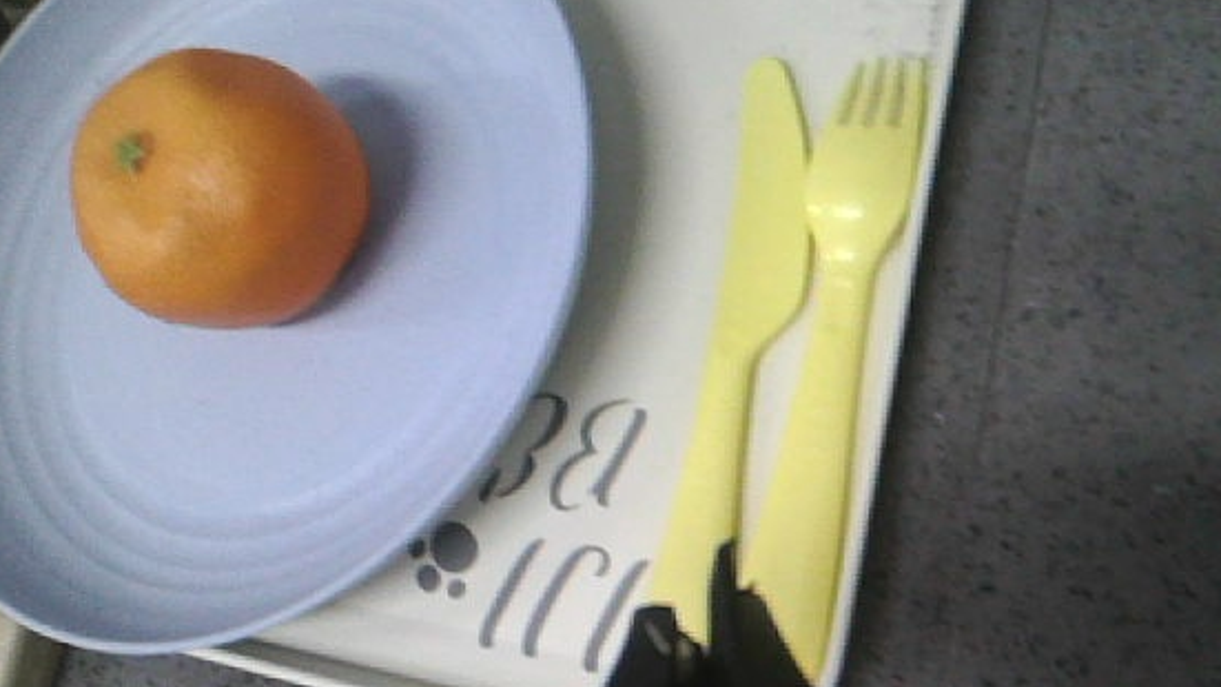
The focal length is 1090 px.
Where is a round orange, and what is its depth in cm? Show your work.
Pixel: (218, 173)
Edges: (220, 49), (220, 326)
Size in the image = 326 − 49 = 277 px
Actual size ≈ 6.8 cm
Depth = focal length × actual size / size in the image = 1090 × 6.8 / 277 = 26.8 cm
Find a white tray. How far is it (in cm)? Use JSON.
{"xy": [490, 632], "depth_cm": 27.0}
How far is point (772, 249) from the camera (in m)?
0.267
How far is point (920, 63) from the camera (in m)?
0.266
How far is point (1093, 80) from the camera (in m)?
0.259
